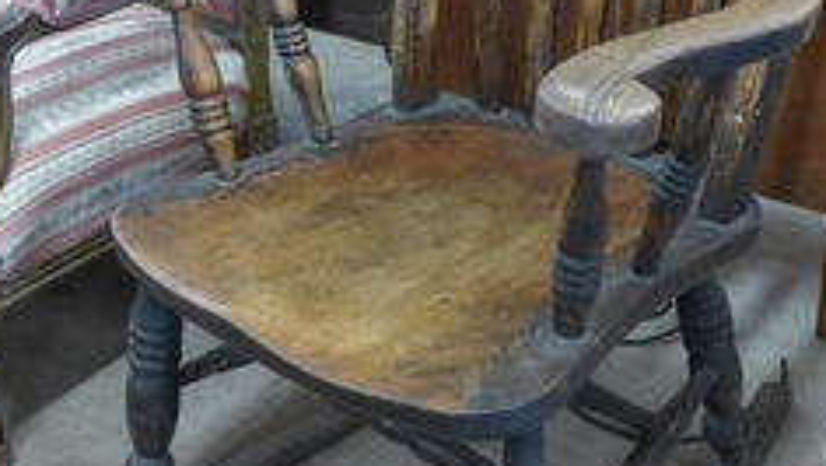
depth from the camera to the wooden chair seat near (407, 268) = 1.46 meters
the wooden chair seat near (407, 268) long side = 0.50 meters
